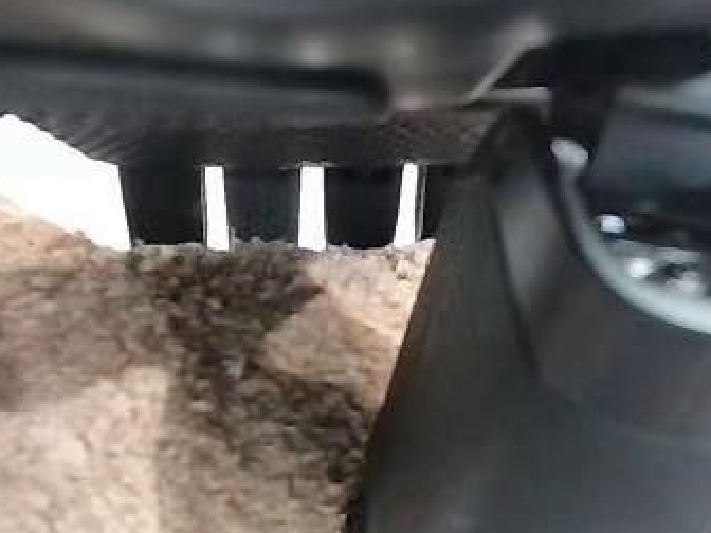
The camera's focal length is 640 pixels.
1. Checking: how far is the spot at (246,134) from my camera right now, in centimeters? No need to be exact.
about 9 cm
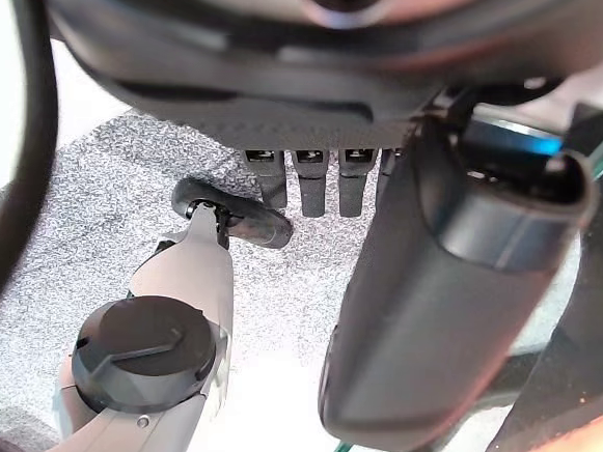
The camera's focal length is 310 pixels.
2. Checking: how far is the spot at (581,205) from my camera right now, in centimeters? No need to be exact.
about 4 cm
